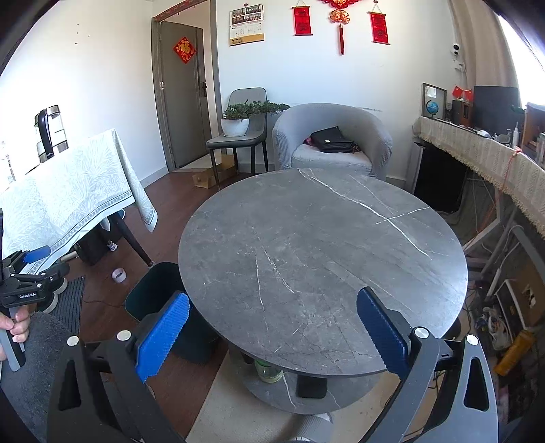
pixel (120, 142) z-depth - 54.5 cm
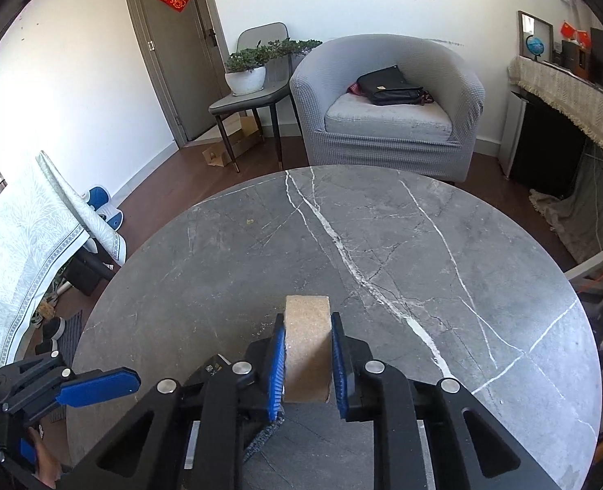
pixel (106, 209) z-depth - 135.4 cm
